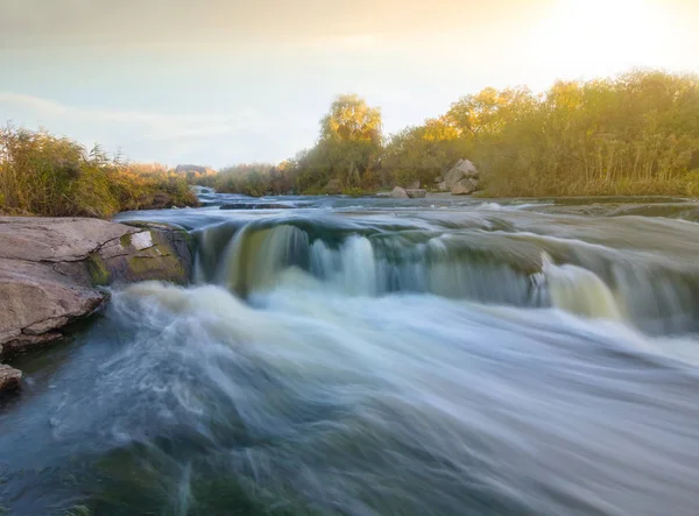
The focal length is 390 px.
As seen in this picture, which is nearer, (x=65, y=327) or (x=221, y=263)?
(x=65, y=327)

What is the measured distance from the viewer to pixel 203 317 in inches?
176

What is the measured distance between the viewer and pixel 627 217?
28.4 ft

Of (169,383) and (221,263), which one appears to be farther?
(221,263)

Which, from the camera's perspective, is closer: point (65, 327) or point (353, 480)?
point (353, 480)

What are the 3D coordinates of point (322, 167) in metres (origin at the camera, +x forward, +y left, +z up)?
(34.66, 2.45, 8.13)

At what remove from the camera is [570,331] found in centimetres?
433

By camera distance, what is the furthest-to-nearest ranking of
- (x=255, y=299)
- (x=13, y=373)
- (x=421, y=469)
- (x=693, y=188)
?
1. (x=693, y=188)
2. (x=255, y=299)
3. (x=13, y=373)
4. (x=421, y=469)

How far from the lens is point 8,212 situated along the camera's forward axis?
23.6ft

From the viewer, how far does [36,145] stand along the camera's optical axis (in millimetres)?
7879

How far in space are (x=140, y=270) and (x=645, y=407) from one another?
559 cm

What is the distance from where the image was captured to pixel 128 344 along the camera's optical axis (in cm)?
372

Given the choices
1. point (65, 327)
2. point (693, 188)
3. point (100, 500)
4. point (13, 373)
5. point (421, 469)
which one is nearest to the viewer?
point (100, 500)

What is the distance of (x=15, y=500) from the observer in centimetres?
180

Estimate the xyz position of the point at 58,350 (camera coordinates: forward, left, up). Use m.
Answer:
(3.49, 2.61, -0.83)

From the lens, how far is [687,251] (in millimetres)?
5930

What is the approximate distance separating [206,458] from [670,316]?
5.18 m

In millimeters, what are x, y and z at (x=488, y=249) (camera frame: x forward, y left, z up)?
(5621, -2019, 118)

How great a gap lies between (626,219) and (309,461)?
8.96 m

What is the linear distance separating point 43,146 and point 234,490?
9.11m

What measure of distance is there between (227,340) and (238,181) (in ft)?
89.7

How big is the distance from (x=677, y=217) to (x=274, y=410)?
10381 millimetres

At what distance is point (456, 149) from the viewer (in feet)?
106
